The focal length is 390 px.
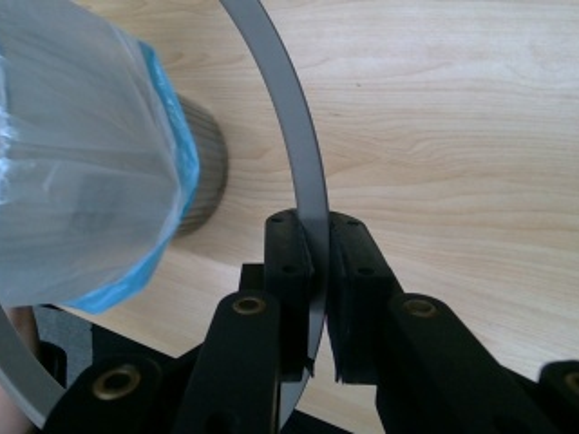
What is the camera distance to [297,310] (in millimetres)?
78

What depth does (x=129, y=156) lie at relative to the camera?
28.0 cm

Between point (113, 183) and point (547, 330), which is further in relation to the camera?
point (547, 330)

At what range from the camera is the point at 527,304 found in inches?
13.14

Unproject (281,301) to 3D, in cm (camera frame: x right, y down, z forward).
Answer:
(-0.2, 1.6, 7.7)

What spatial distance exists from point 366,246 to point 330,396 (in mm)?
362

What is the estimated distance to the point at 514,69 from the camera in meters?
0.331

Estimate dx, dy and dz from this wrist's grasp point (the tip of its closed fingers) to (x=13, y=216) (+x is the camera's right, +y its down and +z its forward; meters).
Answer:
(-0.159, -0.007, 0.100)

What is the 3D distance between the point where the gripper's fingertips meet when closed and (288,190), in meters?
0.303

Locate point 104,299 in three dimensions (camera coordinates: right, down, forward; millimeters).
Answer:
(-157, 70, 327)

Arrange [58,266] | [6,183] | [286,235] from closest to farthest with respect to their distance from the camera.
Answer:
[286,235] < [6,183] < [58,266]

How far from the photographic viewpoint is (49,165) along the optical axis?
222 mm

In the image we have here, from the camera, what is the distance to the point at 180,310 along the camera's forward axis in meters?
0.474

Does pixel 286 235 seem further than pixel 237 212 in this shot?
No

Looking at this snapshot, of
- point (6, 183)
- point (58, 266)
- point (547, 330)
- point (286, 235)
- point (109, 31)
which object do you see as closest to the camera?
point (286, 235)

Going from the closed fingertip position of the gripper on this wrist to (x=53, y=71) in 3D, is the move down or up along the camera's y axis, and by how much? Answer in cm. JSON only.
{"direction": "up", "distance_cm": 9.3}

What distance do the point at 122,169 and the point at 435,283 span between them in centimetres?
28.1

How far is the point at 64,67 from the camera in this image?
23.6 centimetres

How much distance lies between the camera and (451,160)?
35.2cm

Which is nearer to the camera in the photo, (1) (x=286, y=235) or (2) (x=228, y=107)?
(1) (x=286, y=235)

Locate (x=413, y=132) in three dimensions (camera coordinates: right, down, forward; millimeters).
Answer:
(114, -77, 364)

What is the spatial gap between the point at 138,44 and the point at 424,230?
0.964ft

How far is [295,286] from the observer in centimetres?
7.6

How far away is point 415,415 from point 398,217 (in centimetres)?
32.3

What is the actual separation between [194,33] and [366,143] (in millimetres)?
244

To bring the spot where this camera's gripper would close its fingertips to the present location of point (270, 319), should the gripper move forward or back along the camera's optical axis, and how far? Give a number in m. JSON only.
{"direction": "back", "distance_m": 0.045}

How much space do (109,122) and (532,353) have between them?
378 millimetres
